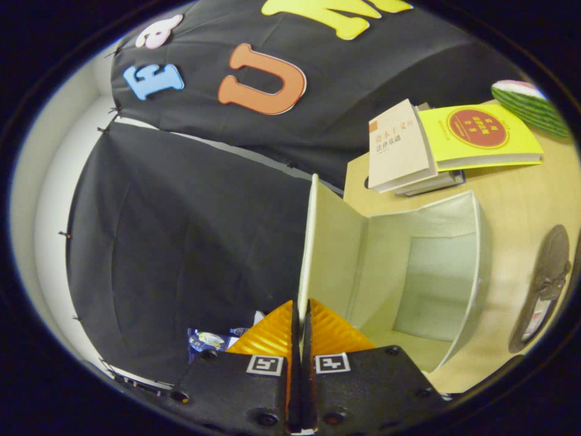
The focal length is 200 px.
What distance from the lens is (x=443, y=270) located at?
0.982ft

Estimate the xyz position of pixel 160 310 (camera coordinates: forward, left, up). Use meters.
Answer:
(0.761, 0.687, -0.537)

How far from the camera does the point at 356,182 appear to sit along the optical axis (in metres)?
0.736

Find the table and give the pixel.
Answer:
[522,194]

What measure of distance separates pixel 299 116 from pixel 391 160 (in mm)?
429

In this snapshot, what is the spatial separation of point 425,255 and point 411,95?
52.3cm

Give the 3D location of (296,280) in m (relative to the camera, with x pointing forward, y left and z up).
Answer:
(0.993, -0.028, -0.373)

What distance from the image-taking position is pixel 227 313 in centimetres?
89.1

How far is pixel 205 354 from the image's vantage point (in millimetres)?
59

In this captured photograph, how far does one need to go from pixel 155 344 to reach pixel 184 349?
0.604ft

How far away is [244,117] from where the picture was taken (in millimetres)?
721

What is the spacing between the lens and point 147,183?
2.657 ft

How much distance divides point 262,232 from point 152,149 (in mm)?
806

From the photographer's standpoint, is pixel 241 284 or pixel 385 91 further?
pixel 241 284

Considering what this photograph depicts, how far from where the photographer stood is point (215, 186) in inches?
35.61

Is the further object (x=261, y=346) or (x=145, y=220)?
(x=145, y=220)

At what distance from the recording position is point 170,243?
2.751 ft

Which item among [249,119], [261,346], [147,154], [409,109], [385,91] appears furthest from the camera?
[147,154]

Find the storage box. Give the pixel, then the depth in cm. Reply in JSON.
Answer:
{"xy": [420, 267], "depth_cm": 35.7}
